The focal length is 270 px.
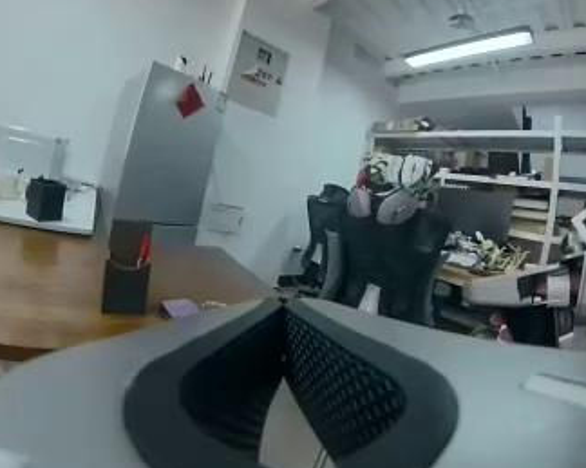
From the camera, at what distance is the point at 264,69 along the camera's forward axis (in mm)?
1942

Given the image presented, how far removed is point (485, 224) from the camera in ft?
6.401

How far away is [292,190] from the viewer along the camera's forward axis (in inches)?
97.46

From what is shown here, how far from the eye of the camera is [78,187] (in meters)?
1.246

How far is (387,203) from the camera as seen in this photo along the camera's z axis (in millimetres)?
1016

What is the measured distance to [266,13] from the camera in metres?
1.789

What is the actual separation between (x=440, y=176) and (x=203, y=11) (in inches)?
104.62

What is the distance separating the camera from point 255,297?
711 millimetres

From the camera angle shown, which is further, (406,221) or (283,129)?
(283,129)

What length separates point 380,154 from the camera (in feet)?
3.496

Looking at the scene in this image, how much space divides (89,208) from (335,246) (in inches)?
45.58

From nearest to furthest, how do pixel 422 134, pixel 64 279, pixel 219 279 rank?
pixel 64 279 < pixel 219 279 < pixel 422 134

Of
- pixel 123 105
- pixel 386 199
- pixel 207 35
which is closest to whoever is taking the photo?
pixel 386 199

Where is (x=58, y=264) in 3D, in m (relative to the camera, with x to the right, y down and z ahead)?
(-0.538, 0.099, 0.528)

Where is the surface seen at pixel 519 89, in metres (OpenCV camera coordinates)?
(2.679, -1.517, 2.343)

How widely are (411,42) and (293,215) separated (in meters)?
2.504

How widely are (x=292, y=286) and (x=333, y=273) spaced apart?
150.0 centimetres

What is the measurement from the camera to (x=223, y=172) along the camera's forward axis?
199.4cm

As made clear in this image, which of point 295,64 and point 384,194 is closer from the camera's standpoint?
point 384,194

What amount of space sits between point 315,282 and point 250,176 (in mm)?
1040

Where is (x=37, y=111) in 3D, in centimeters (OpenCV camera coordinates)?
(-163.0, -68.4, 120.5)

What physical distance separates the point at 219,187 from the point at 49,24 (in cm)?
168.6

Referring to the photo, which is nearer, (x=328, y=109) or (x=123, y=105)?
(x=123, y=105)
